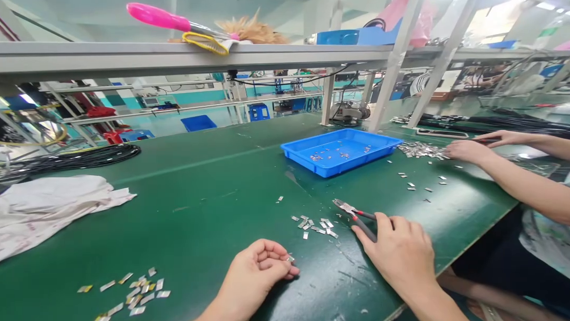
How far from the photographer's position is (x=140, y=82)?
2.219 meters

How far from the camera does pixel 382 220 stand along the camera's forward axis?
0.967 feet

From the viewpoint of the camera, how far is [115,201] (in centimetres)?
41.2

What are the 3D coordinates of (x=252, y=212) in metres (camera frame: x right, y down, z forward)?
(-0.077, 0.159, 0.374)

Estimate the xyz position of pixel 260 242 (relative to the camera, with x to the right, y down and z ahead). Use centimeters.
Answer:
(-3.9, 17.0, 25.3)

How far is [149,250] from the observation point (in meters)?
0.305

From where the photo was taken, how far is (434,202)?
387mm

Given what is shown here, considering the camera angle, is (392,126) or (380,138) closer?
(380,138)

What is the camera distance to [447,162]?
0.546 meters

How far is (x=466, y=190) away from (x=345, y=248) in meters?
0.380

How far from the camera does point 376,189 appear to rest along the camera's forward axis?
0.435 m

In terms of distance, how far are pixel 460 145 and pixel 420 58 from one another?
53.9 cm

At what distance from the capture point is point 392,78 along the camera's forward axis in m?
0.610

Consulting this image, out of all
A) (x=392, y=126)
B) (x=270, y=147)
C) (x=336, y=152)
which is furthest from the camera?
(x=392, y=126)

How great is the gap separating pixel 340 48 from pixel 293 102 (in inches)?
164.66

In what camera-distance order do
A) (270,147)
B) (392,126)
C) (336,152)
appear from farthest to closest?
(392,126) → (270,147) → (336,152)

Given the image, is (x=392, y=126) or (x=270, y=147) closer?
(x=270, y=147)

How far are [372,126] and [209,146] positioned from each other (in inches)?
30.40

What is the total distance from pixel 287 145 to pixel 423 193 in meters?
0.423

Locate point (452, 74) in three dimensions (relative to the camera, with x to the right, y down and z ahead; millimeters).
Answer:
(1443, -994, 1483)

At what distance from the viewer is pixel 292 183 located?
1.549 feet

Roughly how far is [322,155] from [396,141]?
259mm
